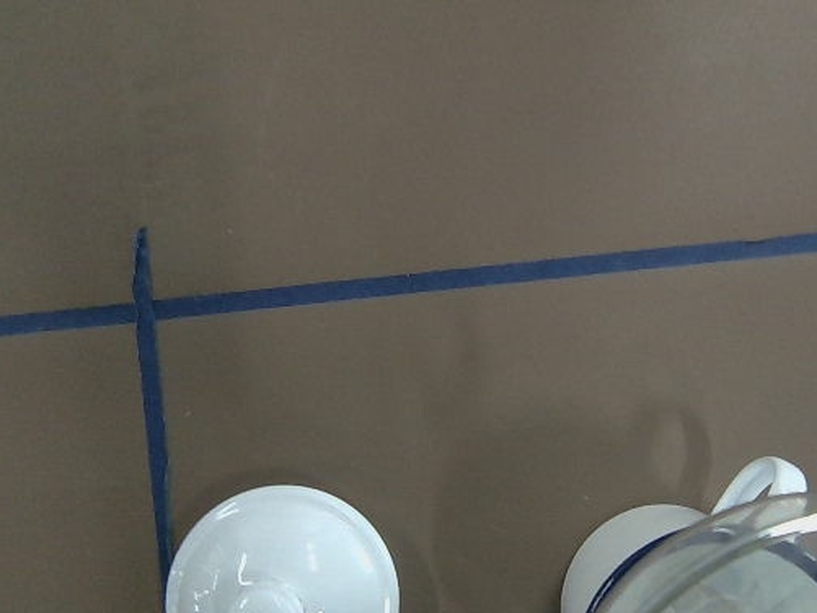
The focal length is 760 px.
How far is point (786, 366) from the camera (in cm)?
37.5
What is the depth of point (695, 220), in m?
0.375
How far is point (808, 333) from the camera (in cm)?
37.5
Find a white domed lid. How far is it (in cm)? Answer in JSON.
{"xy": [284, 581], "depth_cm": 33.2}
